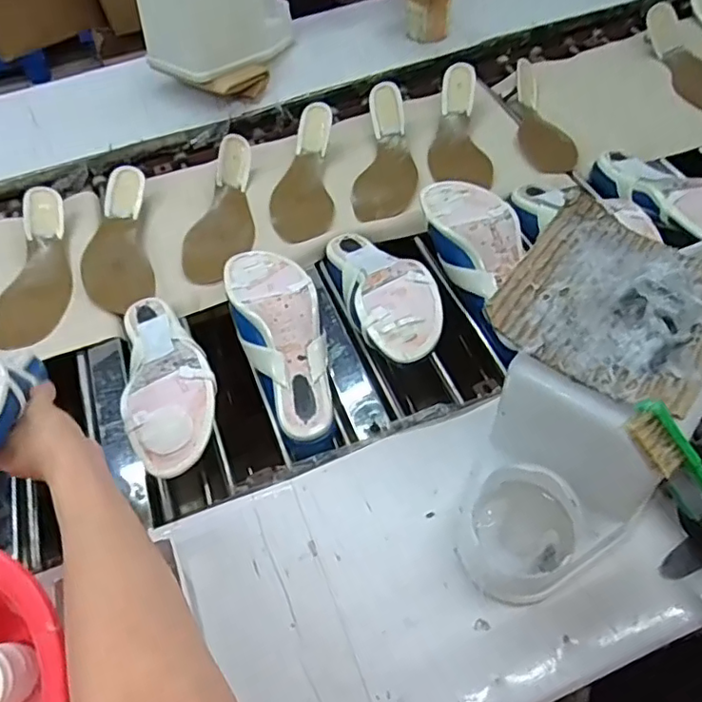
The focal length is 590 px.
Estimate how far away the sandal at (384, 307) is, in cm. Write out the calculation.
Endpoints: (355, 234), (411, 363)
Real size ≈ 16.5 cm
Size in the image = √((411 − 355)² + (363 − 234)²) = 141 px
Distance = focal length × real size / size in the image = 590 × 16.5 / 141 = 69.0 cm
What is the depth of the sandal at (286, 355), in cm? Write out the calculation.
Endpoints: (263, 251), (306, 458)
Real size ≈ 23.7 cm
Size in the image = √((306 − 263)² + (458 − 251)²) = 211 px
Distance = focal length × real size / size in the image = 590 × 23.7 / 211 = 66.3 cm
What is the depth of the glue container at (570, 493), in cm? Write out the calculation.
Endpoints: (598, 393), (491, 598)
Real size ≈ 17.7 cm
Size in the image = √((598 − 491)² + (598 − 393)²) = 231 px
Distance = focal length × real size / size in the image = 590 × 17.7 / 231 = 45.2 cm
